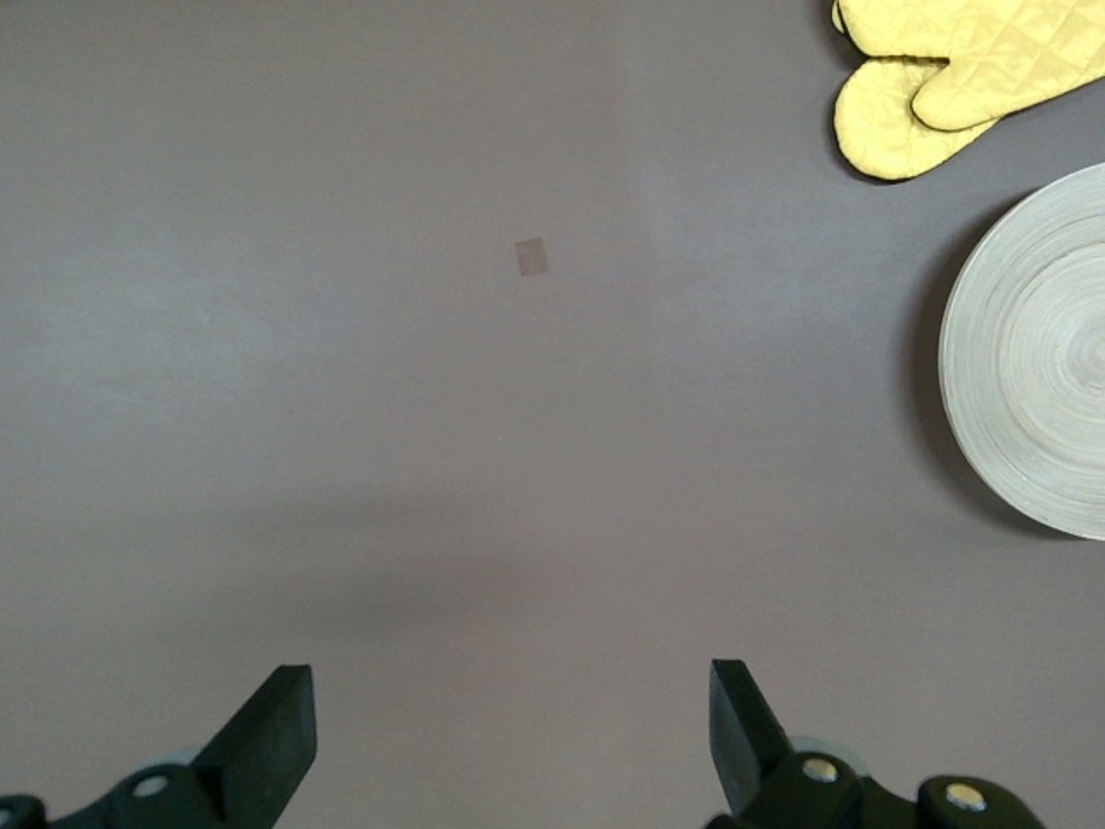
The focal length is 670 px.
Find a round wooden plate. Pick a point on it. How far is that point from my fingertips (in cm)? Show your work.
Where the fingertips would meet: pixel (516, 675), depth ≈ 16.4 cm
Round wooden plate: pixel (1036, 365), depth ≈ 54.4 cm
Ahead = object depth − fingertip depth = 54.4 − 16.4 = 38.0 cm
Right of the fingertips ≈ 40.3 cm
Down from the fingertips ≈ -10.9 cm
Distance = √(ahead² + right² + down²) = √(38.0² + 40.3² + (-10.9)²) = 56.5 cm
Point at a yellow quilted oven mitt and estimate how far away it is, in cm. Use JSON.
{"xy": [948, 71], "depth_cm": 52.1}
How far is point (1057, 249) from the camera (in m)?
0.531
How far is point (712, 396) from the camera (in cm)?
57.5
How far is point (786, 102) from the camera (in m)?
0.553
